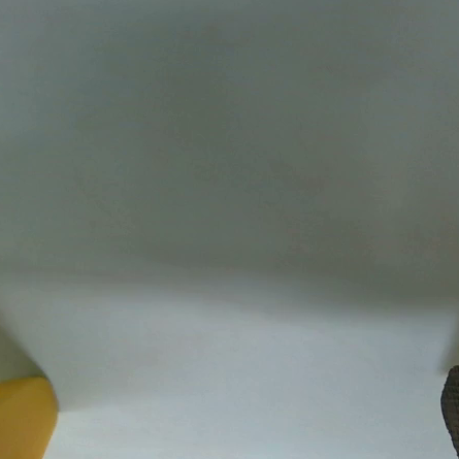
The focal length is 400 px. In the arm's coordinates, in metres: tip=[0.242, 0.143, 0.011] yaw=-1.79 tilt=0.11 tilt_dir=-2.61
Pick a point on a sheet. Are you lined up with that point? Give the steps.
Sheet: pixel (242, 300)
Spot straight below the gripper: (249, 381)
Gap right in the picture ~ -0.002 m
Gap up in the picture ~ 0.025 m
Picture right, in the arm's axes = (cos(yaw), sin(yaw)) = (cos(-1.79), sin(-1.79)) = (-0.217, -0.976)
Picture up, in the arm's axes = (-sin(yaw), cos(yaw)) = (0.976, -0.217)
Move = gap right * picture right + gap up * picture up = -0.002 * (-0.217, -0.976) + 0.025 * (0.976, -0.217) = (0.025, -0.003) m
New position = tip + move = (0.242, 0.143) + (0.025, -0.003) = (0.267, 0.140) m
Distance to move = sqrt(0.025**2 + (-0.003)**2) = 0.025 m
Lined up (within 0.02 m)? 0.025 >= 0.02, so no
